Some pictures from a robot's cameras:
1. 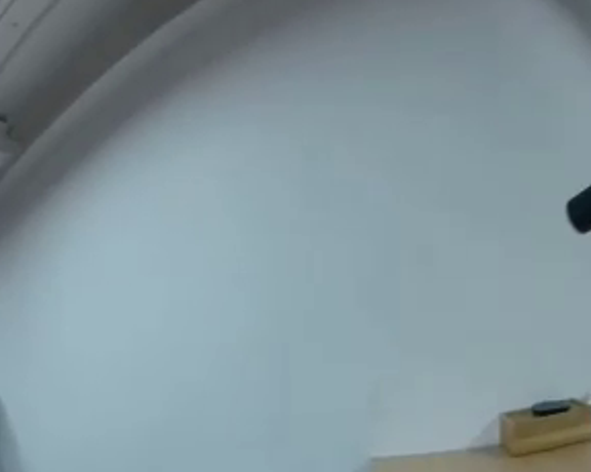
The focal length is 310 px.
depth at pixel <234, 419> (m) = 0.91
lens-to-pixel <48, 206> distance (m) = 1.43
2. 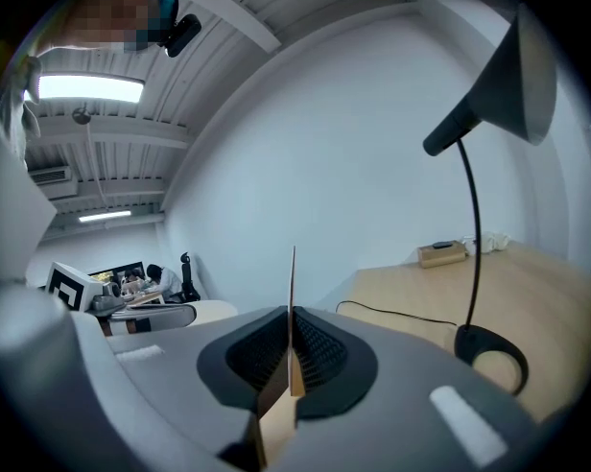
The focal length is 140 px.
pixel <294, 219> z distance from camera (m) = 1.05
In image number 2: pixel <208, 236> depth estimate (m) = 1.75
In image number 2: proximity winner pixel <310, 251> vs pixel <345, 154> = pixel <345, 154>
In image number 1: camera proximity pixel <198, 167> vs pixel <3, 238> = pixel <198, 167>
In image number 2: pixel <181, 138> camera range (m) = 1.45
